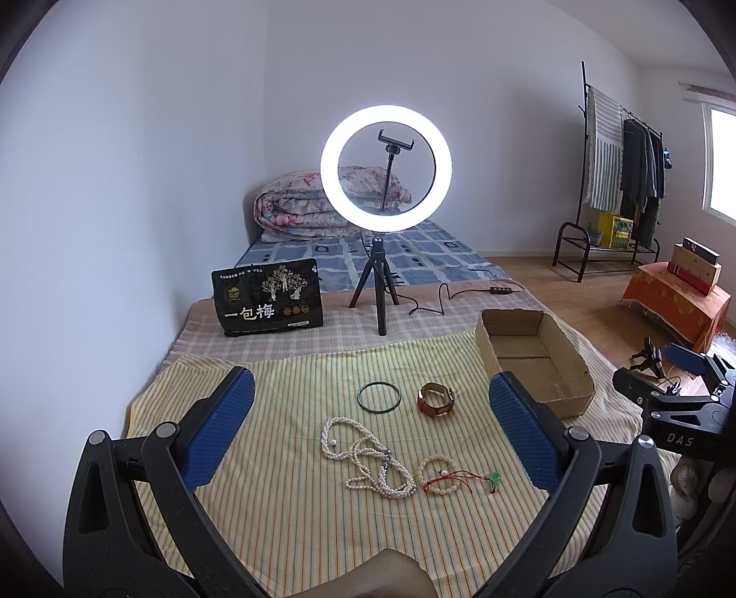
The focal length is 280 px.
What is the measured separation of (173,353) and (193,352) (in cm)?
5.0

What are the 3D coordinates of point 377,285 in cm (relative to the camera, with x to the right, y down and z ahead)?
(1.8, -1.0, 60.7)

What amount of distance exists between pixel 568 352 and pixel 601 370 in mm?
124

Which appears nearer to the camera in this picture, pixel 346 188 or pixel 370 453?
pixel 370 453

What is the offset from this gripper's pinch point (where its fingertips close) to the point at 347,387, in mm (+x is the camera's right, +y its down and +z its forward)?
(-35, 126, 321)

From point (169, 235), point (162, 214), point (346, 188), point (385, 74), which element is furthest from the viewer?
point (385, 74)

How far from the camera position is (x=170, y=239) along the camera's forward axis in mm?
547

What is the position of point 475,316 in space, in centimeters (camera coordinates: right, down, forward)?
(25.8, 6.4, 65.3)

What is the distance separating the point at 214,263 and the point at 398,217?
62.8 centimetres

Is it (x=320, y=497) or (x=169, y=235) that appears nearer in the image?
(x=320, y=497)

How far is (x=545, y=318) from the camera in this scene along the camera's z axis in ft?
1.73

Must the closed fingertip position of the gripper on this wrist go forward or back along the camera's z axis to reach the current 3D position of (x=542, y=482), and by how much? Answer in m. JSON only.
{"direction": "back", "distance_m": 0.073}

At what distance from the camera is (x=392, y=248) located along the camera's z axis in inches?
46.53

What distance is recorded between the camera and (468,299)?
0.73m

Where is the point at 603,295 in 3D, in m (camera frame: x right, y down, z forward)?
(1.582, 0.034, 1.433)

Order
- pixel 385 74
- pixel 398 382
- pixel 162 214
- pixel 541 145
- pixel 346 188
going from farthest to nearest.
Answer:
pixel 541 145 → pixel 385 74 → pixel 346 188 → pixel 162 214 → pixel 398 382

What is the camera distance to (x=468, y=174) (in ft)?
5.70

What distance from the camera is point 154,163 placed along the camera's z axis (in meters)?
0.44

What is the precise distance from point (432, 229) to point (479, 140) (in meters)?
0.81

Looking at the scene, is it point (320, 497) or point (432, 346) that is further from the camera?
point (432, 346)

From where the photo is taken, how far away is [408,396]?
0.43 metres

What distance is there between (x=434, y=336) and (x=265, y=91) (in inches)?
67.10

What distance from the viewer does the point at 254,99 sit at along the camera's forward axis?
1185 millimetres

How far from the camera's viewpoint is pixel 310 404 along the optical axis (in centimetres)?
41.3

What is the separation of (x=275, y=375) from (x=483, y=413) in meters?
0.36

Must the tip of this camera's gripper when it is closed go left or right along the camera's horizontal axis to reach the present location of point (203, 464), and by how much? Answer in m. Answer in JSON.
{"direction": "left", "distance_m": 0.050}

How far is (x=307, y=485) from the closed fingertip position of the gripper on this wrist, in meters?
0.27
